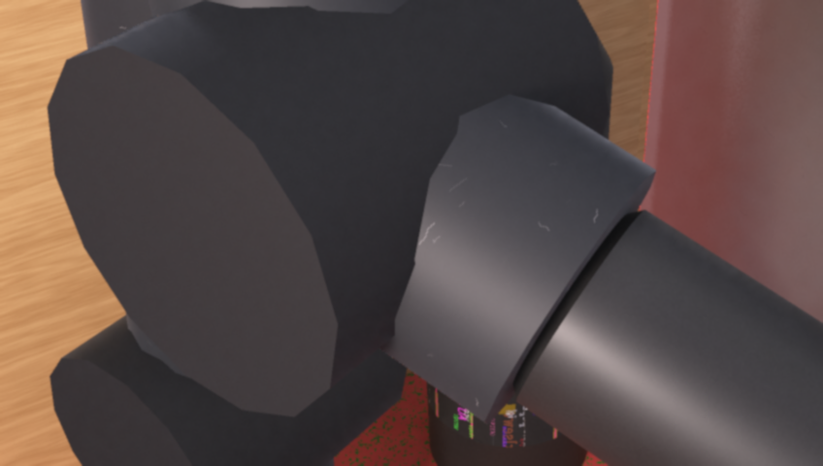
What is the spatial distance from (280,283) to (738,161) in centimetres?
89.1

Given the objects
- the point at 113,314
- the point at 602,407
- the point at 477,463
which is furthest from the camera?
the point at 477,463

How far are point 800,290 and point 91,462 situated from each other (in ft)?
2.149

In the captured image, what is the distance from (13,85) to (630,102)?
345 millimetres

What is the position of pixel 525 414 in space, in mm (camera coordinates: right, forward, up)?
(56, 598, -89)

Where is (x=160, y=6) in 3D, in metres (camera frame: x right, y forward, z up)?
(-0.058, 0.278, 0.052)

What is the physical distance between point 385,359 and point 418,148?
227mm

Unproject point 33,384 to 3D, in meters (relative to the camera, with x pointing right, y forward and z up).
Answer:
(-0.183, 0.586, -0.073)

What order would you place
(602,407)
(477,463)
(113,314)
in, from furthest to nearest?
(477,463)
(113,314)
(602,407)

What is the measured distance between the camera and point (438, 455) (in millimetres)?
650

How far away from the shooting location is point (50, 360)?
1.914ft

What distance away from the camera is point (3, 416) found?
0.587m

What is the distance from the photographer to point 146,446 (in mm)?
431

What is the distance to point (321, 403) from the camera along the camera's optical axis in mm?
451

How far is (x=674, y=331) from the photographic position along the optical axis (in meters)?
0.258

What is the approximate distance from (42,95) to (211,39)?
285 mm

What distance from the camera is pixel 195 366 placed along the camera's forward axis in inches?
11.78

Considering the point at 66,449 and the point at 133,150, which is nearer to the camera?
the point at 133,150

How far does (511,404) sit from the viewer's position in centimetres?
59.3

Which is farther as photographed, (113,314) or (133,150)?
(113,314)

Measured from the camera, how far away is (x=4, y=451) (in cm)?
59.8

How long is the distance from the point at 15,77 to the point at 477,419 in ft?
0.897
